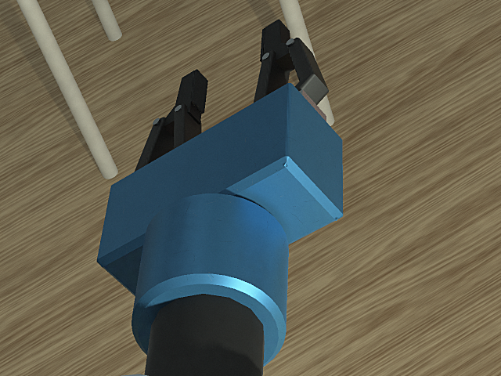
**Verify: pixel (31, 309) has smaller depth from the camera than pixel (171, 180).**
no

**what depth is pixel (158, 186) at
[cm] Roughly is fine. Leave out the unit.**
62

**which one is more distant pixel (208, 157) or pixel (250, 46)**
pixel (250, 46)

